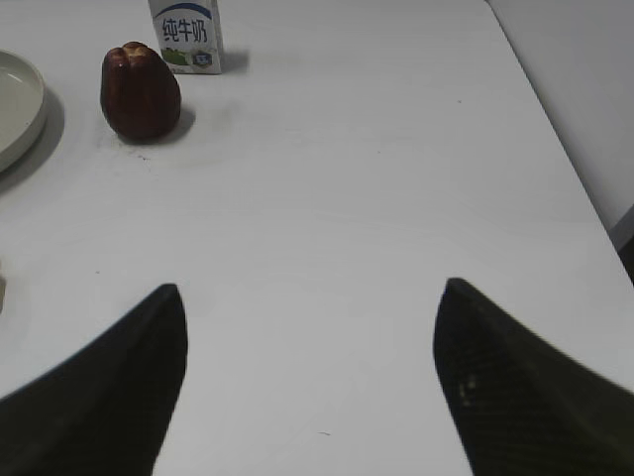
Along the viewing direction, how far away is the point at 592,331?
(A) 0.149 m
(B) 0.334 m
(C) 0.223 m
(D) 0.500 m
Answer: (B) 0.334 m
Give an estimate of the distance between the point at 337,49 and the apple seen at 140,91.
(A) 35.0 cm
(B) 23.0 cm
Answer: (B) 23.0 cm
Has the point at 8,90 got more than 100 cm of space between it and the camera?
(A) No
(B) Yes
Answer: (A) No
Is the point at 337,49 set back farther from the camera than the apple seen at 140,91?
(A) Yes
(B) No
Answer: (A) Yes
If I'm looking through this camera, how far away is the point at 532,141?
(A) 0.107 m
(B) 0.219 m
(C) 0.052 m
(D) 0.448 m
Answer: (D) 0.448 m
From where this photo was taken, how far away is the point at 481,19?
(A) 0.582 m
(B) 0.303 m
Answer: (A) 0.582 m
